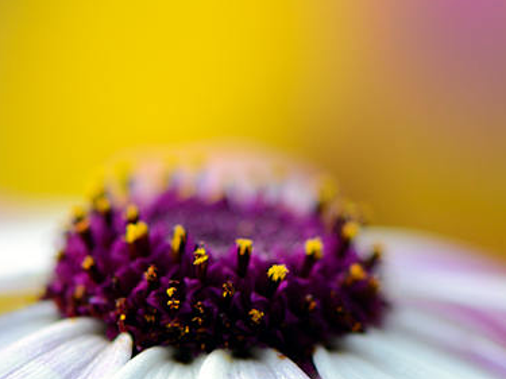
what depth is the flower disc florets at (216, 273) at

Roughly 6 centimeters.

